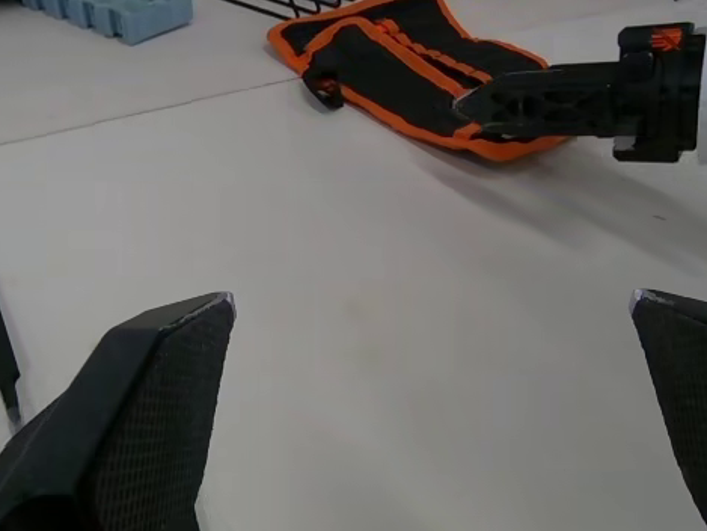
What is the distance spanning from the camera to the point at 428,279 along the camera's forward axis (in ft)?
0.800

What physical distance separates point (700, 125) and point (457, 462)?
17.0 centimetres

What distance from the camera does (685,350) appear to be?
8.3cm

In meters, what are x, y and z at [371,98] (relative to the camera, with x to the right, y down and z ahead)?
(0.011, -0.099, 0.351)

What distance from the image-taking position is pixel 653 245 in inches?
10.86

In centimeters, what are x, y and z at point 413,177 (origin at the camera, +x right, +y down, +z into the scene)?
(3.1, -4.5, 30.2)

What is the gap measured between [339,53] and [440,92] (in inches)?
2.94

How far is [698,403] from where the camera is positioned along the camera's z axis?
0.263 ft

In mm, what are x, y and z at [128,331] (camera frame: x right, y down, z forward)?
(-28, 8, 76)

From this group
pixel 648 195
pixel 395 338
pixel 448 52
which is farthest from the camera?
pixel 448 52

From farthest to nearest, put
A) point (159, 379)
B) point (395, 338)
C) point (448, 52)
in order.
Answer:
point (448, 52)
point (395, 338)
point (159, 379)

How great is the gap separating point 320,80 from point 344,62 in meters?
0.027

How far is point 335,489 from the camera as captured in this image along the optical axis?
0.173 meters

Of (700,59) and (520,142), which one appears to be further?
(520,142)

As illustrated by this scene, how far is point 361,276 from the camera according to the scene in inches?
9.50

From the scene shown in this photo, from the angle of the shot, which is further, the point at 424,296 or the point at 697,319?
the point at 424,296

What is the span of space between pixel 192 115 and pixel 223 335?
0.850ft

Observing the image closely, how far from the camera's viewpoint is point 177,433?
7.8 cm

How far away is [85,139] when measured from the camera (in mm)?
301

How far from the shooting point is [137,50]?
0.392 meters

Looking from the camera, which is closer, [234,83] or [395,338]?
[395,338]

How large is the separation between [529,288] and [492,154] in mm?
93

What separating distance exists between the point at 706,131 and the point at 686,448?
0.196 m
